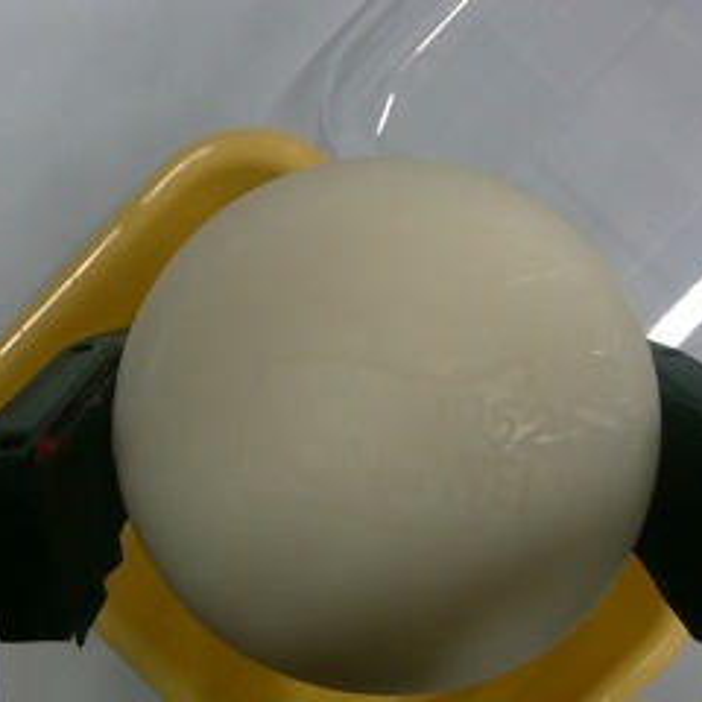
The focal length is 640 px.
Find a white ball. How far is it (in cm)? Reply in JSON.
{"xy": [387, 419], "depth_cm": 6.7}
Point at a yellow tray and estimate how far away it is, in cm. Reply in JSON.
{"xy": [615, 650], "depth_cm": 12.0}
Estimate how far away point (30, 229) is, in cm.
15.3
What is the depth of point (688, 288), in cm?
14.6
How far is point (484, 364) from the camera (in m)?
0.068
